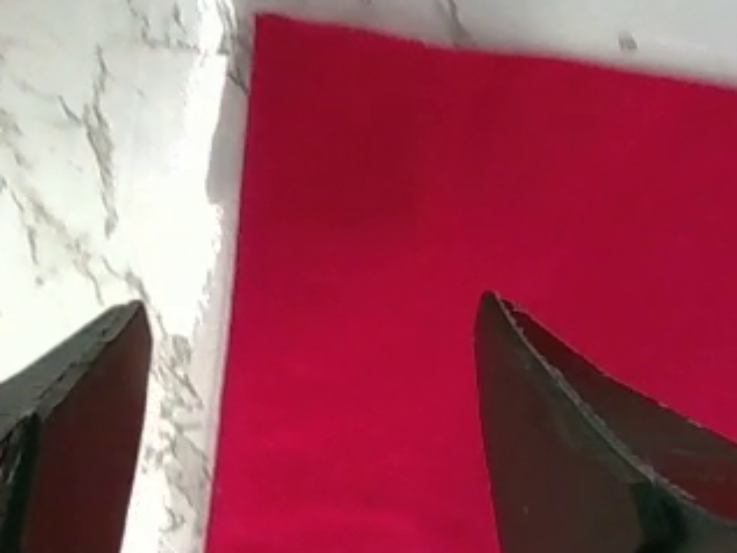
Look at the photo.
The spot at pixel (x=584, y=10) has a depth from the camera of 15.4cm.
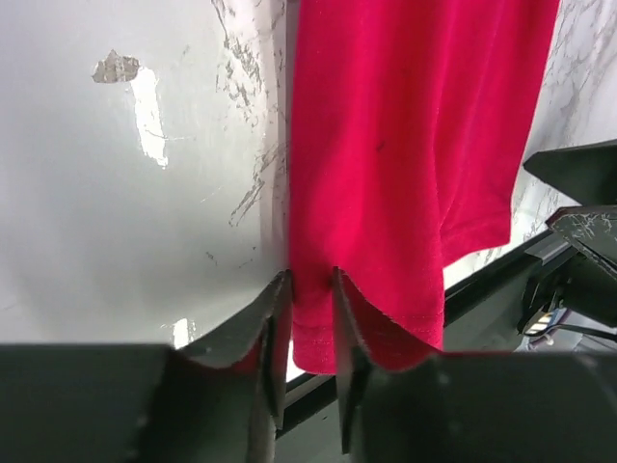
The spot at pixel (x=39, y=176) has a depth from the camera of 9.0cm.
